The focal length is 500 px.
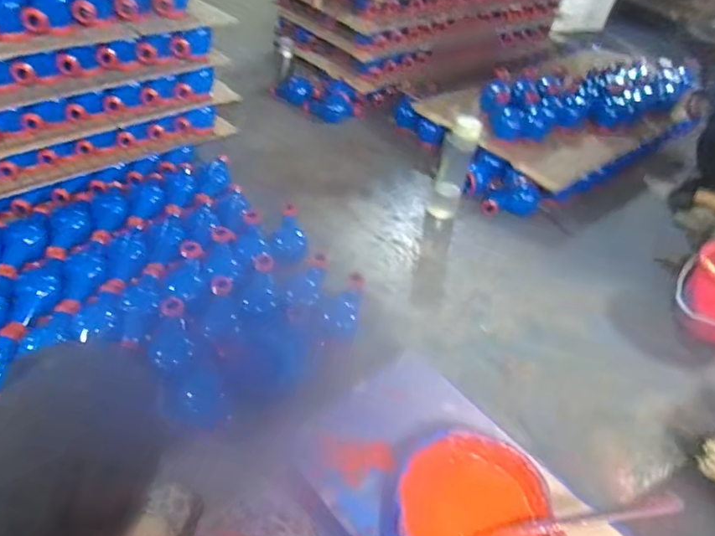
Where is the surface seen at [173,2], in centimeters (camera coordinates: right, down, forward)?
(-41.1, -58.5, 111.9)

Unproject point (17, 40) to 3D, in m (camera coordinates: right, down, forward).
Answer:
(-0.653, -0.435, 0.940)

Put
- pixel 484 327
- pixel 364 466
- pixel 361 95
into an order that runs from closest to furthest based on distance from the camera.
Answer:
pixel 364 466
pixel 484 327
pixel 361 95

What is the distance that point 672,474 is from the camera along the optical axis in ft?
3.049

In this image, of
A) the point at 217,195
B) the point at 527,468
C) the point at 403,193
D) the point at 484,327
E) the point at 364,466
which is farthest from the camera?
the point at 403,193

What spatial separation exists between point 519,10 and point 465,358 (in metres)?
1.564

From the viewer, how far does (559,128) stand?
158.5 cm

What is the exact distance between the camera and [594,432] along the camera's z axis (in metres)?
0.973

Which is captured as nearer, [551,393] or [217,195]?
[551,393]

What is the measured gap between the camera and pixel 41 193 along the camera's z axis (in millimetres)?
1159

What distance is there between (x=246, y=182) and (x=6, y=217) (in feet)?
2.092

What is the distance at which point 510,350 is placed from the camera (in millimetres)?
1095

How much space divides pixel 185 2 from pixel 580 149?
1175 millimetres

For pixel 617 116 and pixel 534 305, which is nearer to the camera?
pixel 534 305

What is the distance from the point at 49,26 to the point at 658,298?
1.478 m

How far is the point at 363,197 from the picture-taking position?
59.33 inches

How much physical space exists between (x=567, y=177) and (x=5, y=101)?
4.865 feet

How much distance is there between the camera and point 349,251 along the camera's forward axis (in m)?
1.255

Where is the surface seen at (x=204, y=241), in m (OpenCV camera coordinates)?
(-0.348, -0.058, 1.118)

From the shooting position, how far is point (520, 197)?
1449 mm

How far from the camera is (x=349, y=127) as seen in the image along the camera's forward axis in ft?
5.667

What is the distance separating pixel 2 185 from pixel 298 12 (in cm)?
125.9
